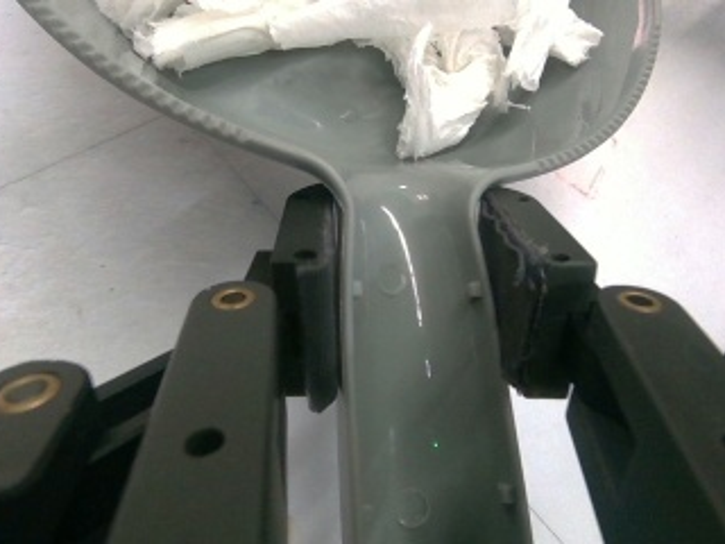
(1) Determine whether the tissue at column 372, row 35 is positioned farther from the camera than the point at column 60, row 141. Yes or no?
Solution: no
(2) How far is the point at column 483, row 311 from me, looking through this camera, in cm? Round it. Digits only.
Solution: 9
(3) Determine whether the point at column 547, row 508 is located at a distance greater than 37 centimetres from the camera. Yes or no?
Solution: no
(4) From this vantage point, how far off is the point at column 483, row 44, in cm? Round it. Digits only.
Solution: 13
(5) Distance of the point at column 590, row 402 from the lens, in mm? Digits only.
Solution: 74
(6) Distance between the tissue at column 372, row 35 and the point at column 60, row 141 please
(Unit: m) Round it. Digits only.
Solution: 0.10
